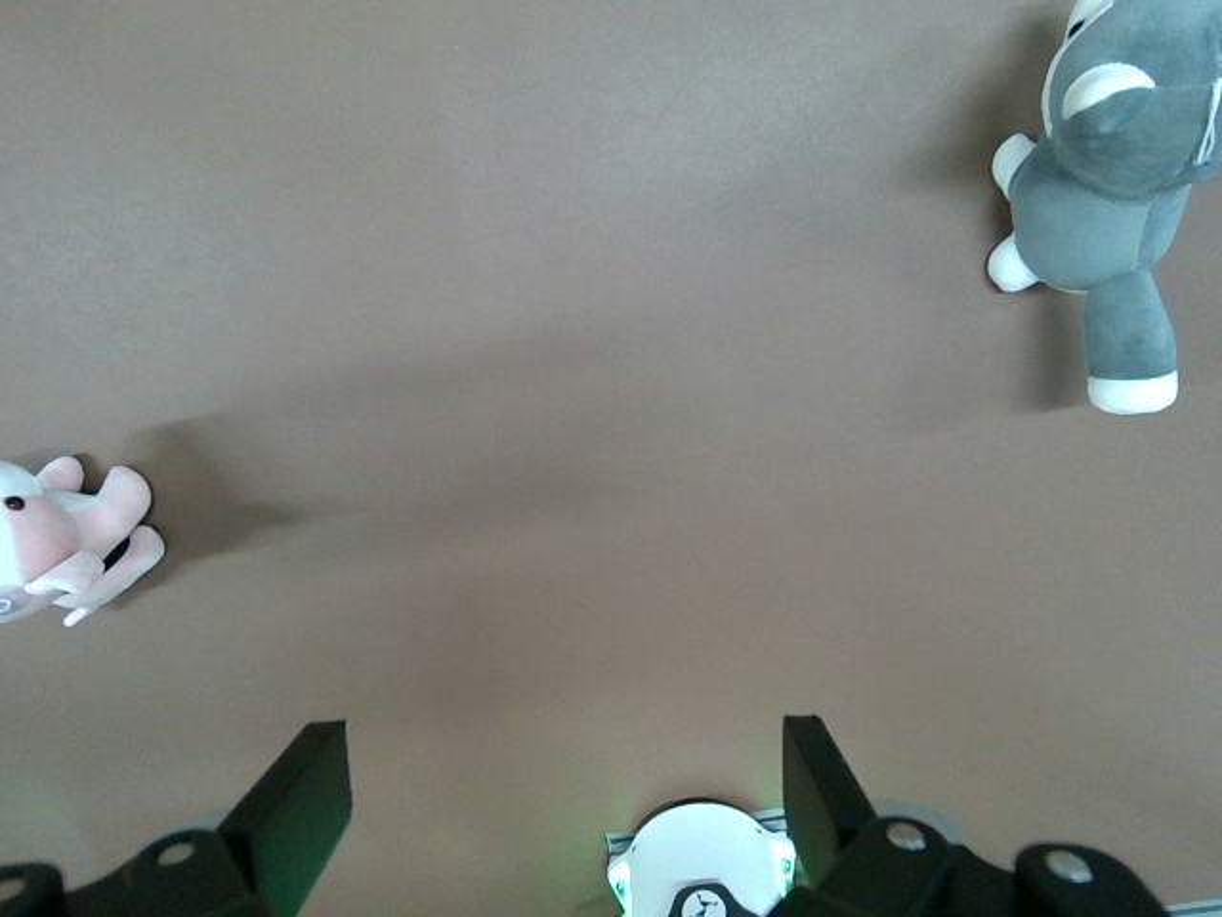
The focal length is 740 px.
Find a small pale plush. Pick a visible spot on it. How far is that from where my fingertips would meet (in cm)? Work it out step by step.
Where the fingertips would meet: at (566, 730), depth ~ 16.4 cm
Small pale plush: at (62, 533), depth ~ 52.1 cm
Ahead = object depth - fingertip depth = 52.1 - 16.4 = 35.7 cm
Right of the fingertips ~ -38.3 cm
Down from the fingertips ~ -0.8 cm
Distance = sqrt(ahead**2 + right**2 + down**2) = sqrt(35.7**2 + (-38.3)**2 + (-0.8)**2) = 52.4 cm
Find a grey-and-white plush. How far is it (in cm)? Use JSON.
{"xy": [1096, 191], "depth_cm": 45.8}
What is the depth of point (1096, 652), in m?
0.671
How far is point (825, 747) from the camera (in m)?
0.132
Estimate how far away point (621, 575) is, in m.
0.647
